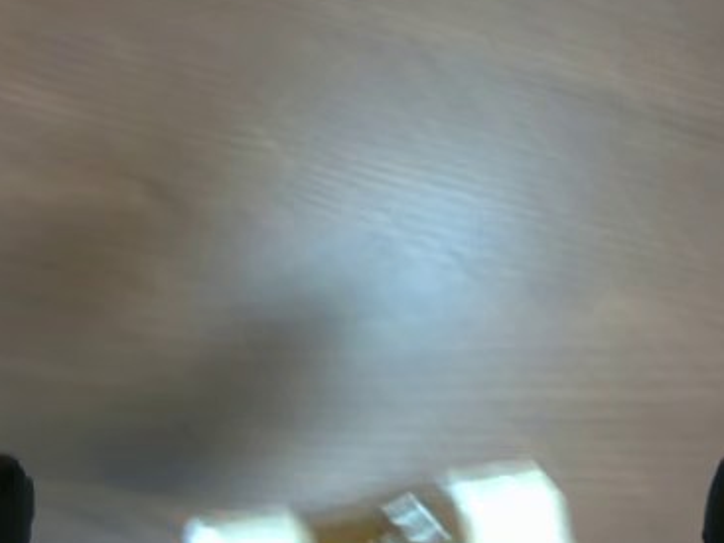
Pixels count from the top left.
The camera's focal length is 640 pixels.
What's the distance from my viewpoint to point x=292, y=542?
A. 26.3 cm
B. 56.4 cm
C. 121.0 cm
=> A. 26.3 cm
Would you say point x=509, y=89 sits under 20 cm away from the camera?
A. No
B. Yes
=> A. No
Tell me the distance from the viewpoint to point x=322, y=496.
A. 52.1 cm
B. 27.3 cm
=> B. 27.3 cm
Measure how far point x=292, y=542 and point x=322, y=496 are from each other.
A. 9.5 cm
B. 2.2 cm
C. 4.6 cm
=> B. 2.2 cm
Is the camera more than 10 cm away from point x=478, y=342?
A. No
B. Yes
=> B. Yes
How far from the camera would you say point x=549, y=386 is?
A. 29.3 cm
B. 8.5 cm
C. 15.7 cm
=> A. 29.3 cm
